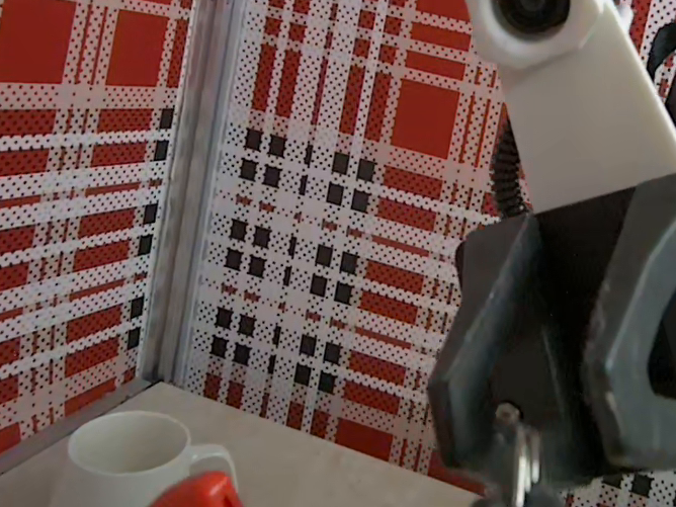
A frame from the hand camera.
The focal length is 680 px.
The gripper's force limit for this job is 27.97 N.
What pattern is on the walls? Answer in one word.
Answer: Plaid
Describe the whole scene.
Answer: A white mug stands on a pale surface in a corner, with a shiny red object partly in view beside it. The walls behind have a red, white and black plaid pattern, with a grey metal strip where they meet. Dark gripper jaws and a white robot part fill much of the right side.
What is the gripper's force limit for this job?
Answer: The gripper's force limit is 27.97 N.
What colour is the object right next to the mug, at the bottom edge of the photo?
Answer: Red
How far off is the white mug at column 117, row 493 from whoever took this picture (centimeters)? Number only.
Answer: 54.9
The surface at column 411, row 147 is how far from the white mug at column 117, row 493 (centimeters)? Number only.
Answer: 39.1
